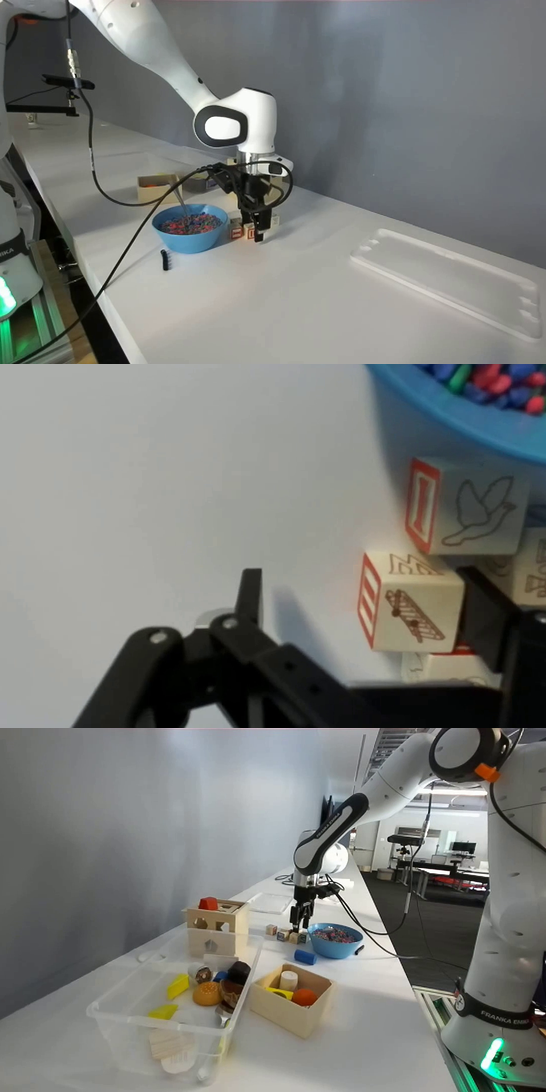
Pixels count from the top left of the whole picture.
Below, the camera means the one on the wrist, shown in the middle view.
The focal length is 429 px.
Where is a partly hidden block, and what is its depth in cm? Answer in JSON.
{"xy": [450, 669], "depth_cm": 16.3}
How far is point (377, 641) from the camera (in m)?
0.156
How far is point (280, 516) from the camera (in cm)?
17.0
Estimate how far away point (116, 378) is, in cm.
15.1
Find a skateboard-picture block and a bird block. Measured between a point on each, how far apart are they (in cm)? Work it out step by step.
Skateboard-picture block: at (415, 617), depth ≈ 15.3 cm
Bird block: at (483, 511), depth ≈ 14.1 cm
Gap across the image ≈ 4.1 cm
Depth gap = 15.3 - 14.1 = 1.2 cm
Straight-line distance = sqrt(gap across the image^2 + depth gap^2) = sqrt(4.1^2 + 1.2^2) = 4.3 cm
